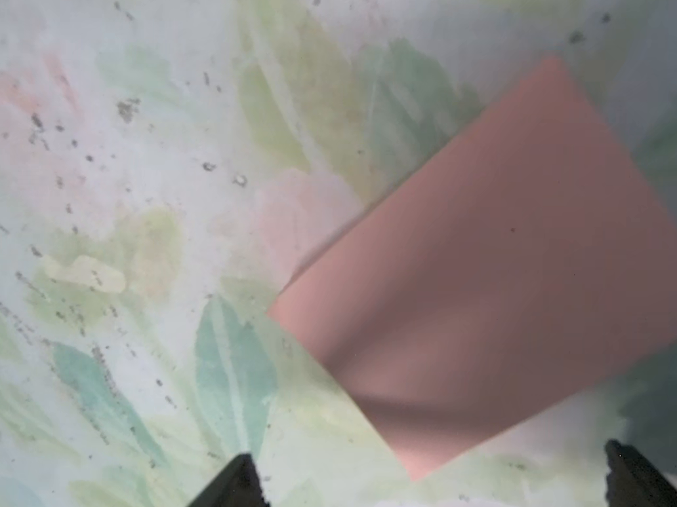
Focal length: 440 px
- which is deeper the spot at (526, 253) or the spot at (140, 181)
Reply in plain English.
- The spot at (140, 181) is the farther one.
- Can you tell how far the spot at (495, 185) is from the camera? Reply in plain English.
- It's about 83 millimetres away.
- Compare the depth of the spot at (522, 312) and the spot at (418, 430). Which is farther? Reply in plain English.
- The spot at (418, 430) is further away.
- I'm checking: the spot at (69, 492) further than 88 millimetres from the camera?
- Yes
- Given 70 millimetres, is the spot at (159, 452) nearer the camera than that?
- No
